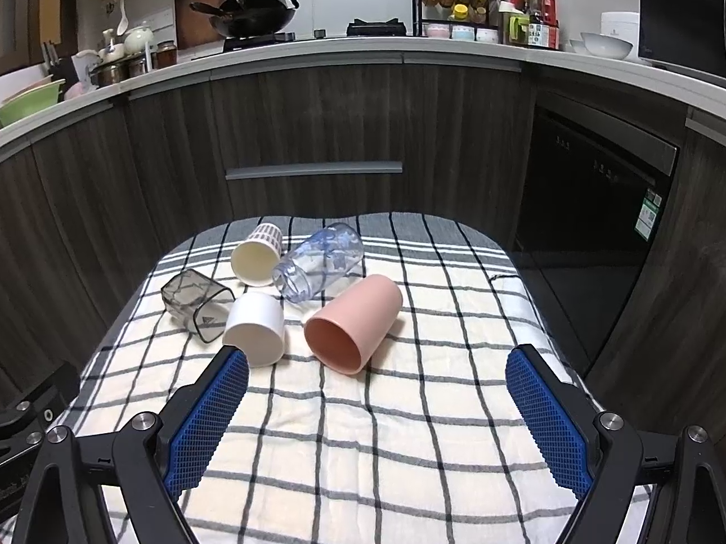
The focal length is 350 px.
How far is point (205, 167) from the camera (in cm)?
104.8
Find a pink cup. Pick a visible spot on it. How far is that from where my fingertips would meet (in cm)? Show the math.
Where the fingertips would meet: at (379, 349), depth ≈ 12.9 cm
Pink cup: at (348, 329), depth ≈ 32.0 cm
Forward = object depth − fingertip depth = 32.0 − 12.9 = 19.1 cm
Right of the fingertips ≈ -2.8 cm
Down from the fingertips ≈ 3.5 cm
Distance = √(forward² + right² + down²) = √(19.1² + (-2.8)² + 3.5²) = 19.6 cm
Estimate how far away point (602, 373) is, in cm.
59.9
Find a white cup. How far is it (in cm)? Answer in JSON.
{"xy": [254, 329], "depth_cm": 33.0}
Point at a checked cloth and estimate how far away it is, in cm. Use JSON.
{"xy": [404, 477], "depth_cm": 25.2}
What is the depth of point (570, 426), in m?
0.068
